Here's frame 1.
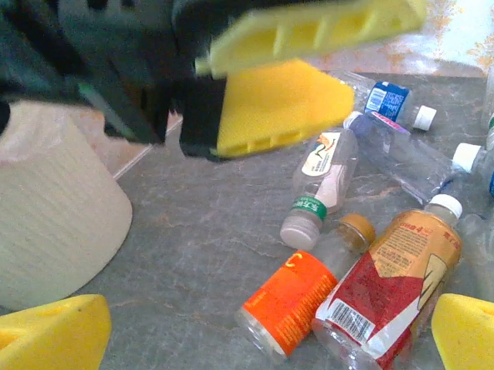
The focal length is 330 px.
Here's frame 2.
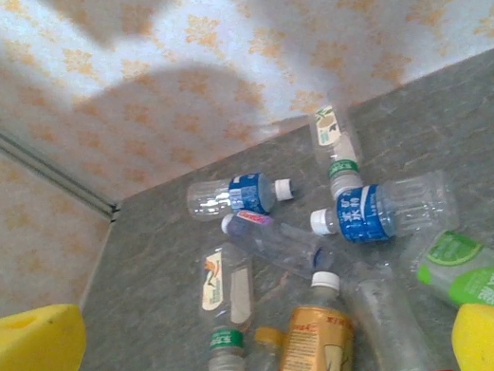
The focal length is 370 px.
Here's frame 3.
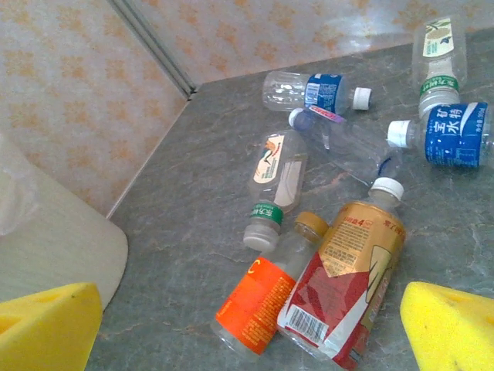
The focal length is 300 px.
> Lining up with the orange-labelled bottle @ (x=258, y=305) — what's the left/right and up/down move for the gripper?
Right by 1 centimetre and down by 16 centimetres
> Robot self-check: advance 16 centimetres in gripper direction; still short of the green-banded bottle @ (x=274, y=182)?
Yes
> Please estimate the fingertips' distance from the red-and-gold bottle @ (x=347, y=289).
18 centimetres
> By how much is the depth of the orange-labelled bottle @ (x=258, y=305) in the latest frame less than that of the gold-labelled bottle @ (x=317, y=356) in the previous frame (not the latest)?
6 centimetres
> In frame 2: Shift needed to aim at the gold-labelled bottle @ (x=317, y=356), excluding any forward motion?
Right by 5 centimetres and down by 22 centimetres
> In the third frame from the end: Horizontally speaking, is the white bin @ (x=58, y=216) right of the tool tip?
No
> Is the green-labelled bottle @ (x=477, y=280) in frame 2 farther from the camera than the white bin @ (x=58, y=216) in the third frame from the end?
No
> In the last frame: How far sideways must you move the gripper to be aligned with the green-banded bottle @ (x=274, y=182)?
Right by 3 centimetres
